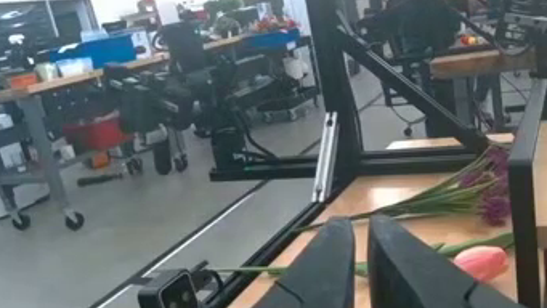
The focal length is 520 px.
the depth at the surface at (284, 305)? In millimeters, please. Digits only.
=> 66
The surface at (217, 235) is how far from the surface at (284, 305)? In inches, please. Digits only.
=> 108.9
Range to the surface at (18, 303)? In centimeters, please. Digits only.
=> 256.3
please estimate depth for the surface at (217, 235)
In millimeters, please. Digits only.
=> 2785
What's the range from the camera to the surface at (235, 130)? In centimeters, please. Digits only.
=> 94.0
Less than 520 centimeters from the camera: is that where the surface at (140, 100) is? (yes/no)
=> yes
